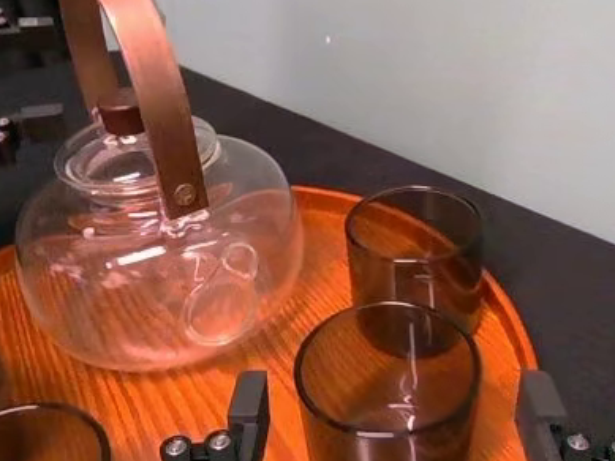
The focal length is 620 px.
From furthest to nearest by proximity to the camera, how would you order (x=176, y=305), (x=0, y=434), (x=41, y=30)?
(x=41, y=30), (x=176, y=305), (x=0, y=434)

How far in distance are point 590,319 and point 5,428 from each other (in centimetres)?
26.3

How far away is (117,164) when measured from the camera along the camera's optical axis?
0.292 meters

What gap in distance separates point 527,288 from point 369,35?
0.244m

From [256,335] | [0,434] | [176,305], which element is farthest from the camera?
[256,335]

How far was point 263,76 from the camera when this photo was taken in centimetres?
62.7

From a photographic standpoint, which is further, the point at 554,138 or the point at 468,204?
the point at 554,138

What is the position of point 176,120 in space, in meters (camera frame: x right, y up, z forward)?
(-0.051, 0.044, 0.251)

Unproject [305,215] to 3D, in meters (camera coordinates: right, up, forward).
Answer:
(0.000, 0.010, 0.420)

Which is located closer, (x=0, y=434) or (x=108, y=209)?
(x=0, y=434)

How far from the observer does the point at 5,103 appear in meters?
0.695

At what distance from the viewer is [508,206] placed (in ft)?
1.347

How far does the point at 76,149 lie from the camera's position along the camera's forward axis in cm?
30.8

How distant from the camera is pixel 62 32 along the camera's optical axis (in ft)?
1.236

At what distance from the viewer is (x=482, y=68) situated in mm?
404

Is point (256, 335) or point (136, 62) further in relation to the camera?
point (256, 335)

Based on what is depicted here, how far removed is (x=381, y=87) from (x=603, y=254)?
0.729ft

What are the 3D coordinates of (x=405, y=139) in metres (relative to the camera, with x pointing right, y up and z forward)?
(0.079, 0.073, 0.495)

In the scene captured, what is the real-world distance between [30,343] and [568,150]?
32.9cm

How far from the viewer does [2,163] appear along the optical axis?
0.316 m

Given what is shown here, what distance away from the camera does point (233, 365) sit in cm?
31.2

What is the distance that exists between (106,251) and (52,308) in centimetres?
3.8

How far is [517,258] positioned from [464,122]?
121 mm
